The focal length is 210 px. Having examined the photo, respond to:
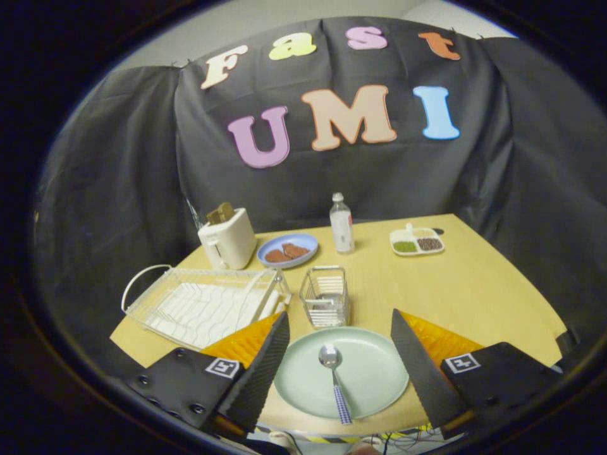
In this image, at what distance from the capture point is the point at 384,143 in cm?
71.8

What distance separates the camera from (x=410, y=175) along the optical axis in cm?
74.3

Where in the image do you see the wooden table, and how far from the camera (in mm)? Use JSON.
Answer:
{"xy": [477, 290], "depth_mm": 311}

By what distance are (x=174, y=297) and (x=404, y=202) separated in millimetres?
960

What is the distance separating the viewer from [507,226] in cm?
62.2

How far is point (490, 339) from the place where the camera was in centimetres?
18.9

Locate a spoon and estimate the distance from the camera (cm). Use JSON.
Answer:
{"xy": [334, 379], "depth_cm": 22.5}

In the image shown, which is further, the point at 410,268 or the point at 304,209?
the point at 304,209

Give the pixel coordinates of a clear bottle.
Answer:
(341,224)

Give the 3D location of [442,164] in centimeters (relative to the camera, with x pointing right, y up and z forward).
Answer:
(55.8, 31.3, 68.0)

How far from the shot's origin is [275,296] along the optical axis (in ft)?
1.436

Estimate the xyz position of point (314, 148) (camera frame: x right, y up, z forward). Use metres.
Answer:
(0.034, 0.375, 0.797)

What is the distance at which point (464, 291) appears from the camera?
32.4 cm

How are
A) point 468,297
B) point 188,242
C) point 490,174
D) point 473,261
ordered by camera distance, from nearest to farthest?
1. point 468,297
2. point 473,261
3. point 490,174
4. point 188,242

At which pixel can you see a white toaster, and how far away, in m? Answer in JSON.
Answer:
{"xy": [227, 238], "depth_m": 0.599}

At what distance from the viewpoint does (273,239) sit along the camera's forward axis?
73.1 cm

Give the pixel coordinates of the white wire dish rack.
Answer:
(205, 304)

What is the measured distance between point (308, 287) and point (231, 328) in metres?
0.205

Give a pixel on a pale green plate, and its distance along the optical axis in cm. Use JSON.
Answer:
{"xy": [369, 373], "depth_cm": 22.4}

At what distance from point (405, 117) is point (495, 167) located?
0.490 meters

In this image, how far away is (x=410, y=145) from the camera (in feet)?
2.259

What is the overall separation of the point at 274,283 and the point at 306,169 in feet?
1.976

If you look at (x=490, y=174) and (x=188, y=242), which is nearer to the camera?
(x=490, y=174)
